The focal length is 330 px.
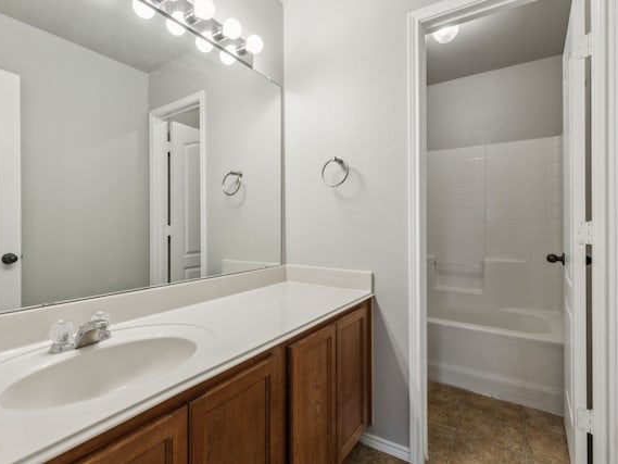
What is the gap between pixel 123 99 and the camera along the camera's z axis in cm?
118

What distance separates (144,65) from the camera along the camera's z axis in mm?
1254

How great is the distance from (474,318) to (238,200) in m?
2.30

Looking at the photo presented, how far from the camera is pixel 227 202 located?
5.52 ft

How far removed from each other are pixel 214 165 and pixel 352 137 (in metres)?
0.71

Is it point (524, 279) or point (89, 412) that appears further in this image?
point (524, 279)

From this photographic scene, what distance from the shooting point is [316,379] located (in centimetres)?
117

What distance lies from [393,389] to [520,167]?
2112mm

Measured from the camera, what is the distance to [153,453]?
66 centimetres

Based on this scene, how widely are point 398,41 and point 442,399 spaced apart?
2106mm

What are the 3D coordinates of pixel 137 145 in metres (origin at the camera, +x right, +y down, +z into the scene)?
(-0.65, -0.33, 1.23)

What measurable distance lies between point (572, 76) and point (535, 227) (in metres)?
1.55

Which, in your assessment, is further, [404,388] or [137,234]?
[404,388]

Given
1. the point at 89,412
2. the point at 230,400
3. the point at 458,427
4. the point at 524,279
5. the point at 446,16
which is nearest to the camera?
the point at 89,412

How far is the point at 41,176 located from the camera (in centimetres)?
99

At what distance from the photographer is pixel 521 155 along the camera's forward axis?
2.68 m

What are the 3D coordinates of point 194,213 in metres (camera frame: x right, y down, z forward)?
(-0.52, -0.08, 1.48)

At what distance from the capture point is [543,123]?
2.64 m

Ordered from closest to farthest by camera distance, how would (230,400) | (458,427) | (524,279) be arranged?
1. (230,400)
2. (458,427)
3. (524,279)

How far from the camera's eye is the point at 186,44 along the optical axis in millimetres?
1414

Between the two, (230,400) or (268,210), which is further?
(268,210)

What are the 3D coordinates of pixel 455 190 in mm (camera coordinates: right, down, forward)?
(1301, -367, 2963)

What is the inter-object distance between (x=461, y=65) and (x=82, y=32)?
2.66m
